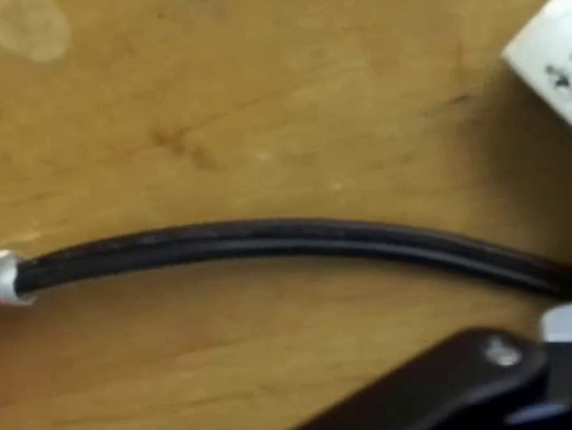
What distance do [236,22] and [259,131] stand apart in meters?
0.021

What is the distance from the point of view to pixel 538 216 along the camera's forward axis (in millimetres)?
176

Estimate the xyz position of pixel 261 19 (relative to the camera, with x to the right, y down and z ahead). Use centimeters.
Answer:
(-0.4, -3.7, 18.3)

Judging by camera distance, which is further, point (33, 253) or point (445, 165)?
point (33, 253)

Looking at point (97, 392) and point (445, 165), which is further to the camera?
point (97, 392)

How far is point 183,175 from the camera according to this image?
7.61 inches

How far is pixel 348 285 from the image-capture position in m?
0.189

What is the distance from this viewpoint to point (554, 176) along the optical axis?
17.4 cm

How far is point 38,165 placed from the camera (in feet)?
0.659

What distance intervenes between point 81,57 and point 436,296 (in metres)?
0.083

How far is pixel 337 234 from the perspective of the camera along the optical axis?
0.184 meters

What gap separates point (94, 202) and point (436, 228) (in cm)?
6.8

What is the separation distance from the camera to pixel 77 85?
195 millimetres

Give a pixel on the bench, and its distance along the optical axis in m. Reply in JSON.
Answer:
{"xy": [266, 92], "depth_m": 0.186}

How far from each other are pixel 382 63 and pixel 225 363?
68mm

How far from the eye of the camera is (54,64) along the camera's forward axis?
0.643 ft

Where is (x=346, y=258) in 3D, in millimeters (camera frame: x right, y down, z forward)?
(12, 8, 188)
